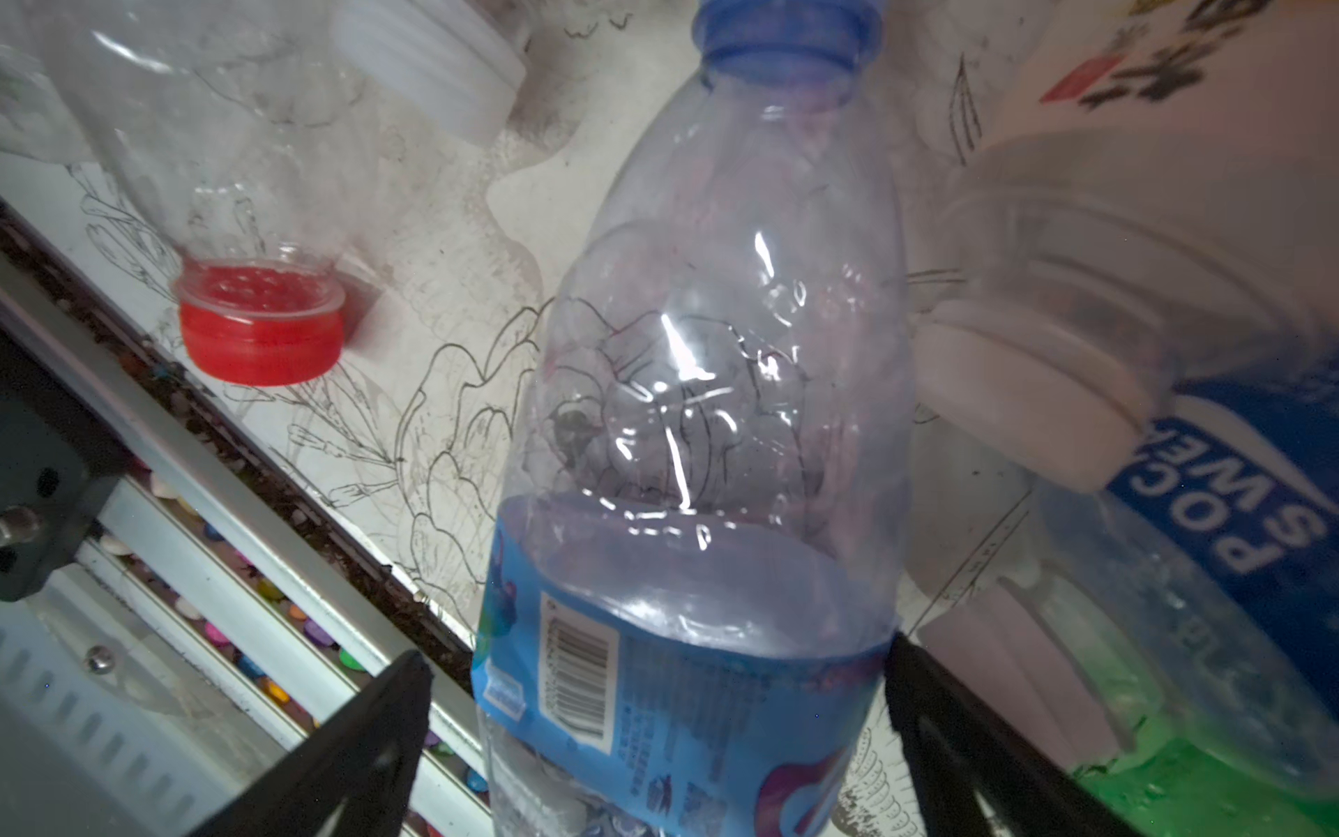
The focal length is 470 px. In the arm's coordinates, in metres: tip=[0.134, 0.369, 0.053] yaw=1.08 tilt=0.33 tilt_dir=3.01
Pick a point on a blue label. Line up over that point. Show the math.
Blue label: pixel (708, 739)
Spot straight below the gripper: (660, 679)
Error right in the picture: about 0.010 m
Error up in the picture: about -0.008 m
Picture right, in the arm's axes = (cos(yaw), sin(yaw)) = (cos(1.08), sin(1.08)) = (0.471, 0.882)
Picture up, in the arm's axes = (-sin(yaw), cos(yaw)) = (-0.882, 0.471)
Move = error right * picture right + error up * picture up = 0.010 * (0.471, 0.882) + (-0.008) * (-0.882, 0.471) = (0.012, 0.005) m
New position = tip + move = (0.134, 0.369) + (0.012, 0.005) = (0.146, 0.374) m
Length of the move = sqrt(0.012^2 + 0.005^2) = 0.013 m
Already lined up (within 0.02 m)? 0.013 < 0.02, so yes
